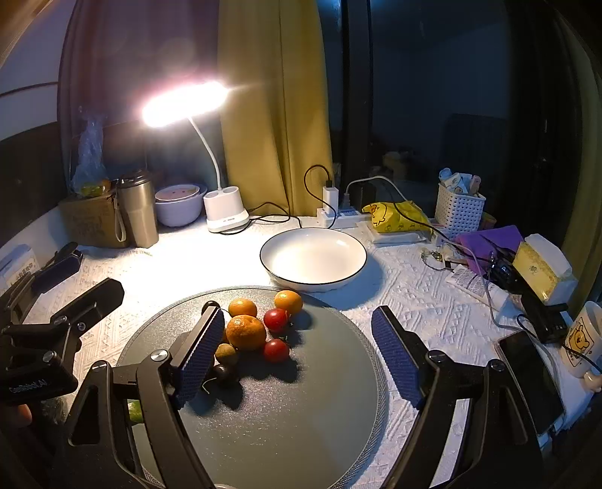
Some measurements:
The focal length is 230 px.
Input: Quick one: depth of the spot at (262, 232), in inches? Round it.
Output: 20
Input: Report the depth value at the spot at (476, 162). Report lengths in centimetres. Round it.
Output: 57
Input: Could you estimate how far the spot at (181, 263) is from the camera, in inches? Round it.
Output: 16
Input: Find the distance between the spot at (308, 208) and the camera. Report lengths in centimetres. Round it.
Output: 59
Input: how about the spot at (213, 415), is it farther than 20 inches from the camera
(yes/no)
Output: No.
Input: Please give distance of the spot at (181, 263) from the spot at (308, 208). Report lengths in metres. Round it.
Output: 0.33
